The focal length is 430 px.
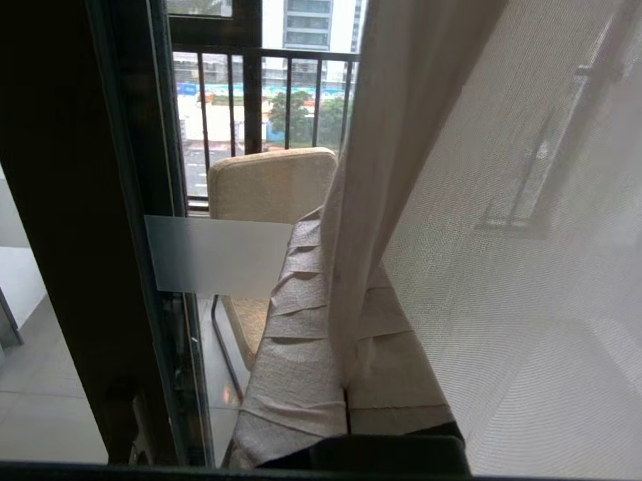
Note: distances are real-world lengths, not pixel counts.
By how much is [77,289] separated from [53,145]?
123 millimetres

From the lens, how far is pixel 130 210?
11.98 inches

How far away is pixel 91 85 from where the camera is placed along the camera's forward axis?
0.251 meters

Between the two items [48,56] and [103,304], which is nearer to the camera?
[48,56]

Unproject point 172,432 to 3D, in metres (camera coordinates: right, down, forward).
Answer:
(-0.158, 0.205, 0.444)

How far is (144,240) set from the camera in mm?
332

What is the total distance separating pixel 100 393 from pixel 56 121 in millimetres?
270

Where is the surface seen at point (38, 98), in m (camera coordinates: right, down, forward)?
(-0.173, -0.087, 0.253)

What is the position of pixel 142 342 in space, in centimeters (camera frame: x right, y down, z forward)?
(-15.8, 9.1, 37.1)

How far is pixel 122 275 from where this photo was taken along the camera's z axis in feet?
1.080

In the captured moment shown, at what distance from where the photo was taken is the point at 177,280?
0.352 metres

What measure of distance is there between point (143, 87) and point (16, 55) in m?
0.072

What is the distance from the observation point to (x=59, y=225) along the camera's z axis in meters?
0.302

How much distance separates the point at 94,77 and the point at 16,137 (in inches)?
2.74

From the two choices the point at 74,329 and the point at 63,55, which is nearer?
the point at 63,55

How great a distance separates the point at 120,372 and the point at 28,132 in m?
0.232

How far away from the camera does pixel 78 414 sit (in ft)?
4.828

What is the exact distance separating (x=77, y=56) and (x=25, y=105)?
0.048 m

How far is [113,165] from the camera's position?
27.9 cm

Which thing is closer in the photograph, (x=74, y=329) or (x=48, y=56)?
(x=48, y=56)

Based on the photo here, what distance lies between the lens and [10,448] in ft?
4.448
